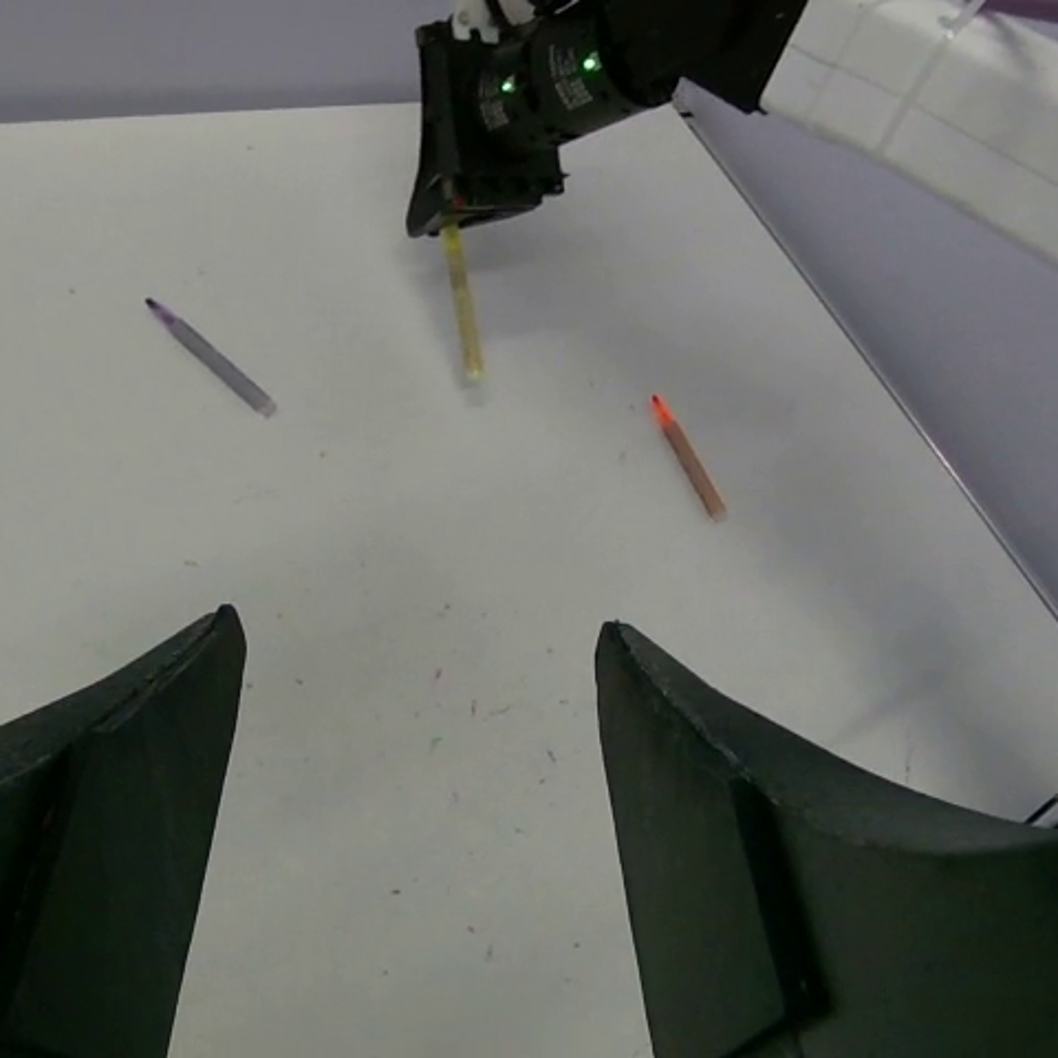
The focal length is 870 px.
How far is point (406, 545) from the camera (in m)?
0.518
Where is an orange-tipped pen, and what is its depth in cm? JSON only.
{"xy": [666, 419], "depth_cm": 63.3}
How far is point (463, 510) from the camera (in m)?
0.543
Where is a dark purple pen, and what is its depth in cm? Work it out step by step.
Position in the image: (186, 336)
Endpoints: (146, 299), (274, 414)
Size in the image = √((274 - 146)² + (414 - 299)²) = 172 px
Actual size ≈ 10.9 cm
Depth = focal length × actual size / size in the image = 870 × 10.9 / 172 = 55.1 cm
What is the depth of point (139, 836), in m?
0.101
